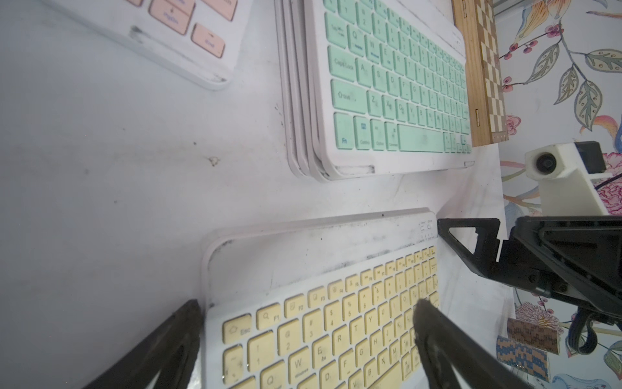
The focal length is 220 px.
Question: Lining up with the mint-green-keyed slim keyboard @ (383, 72) — what's the left/right and up/down move for the gripper? Use centimetres.
Answer: Right: 5 centimetres, up: 9 centimetres.

Question: If we only count the gripper's forward direction, how far is the mint keyboard @ (400, 81) from the fingertips? Use centimetres.
Answer: Roughly 12 centimetres.

Question: lateral/vertical alignment correction for the mint keyboard @ (400, 81)
Use centimetres.
Answer: Right: 7 centimetres, up: 8 centimetres.

Question: What's the gripper-frame vertical offset between the gripper's line and the chessboard @ (474, 17)? Use centimetres.
Answer: Up: 16 centimetres.

Question: how far do the fingers have to go forward to get to the mint-green-keyed slim keyboard @ (383, 72)
Use centimetres.
Answer: Roughly 10 centimetres.

Question: How far laterally do the gripper fingers have to travel to be aligned with the chessboard @ (474, 17)? Use centimetres.
Answer: Right: 25 centimetres.

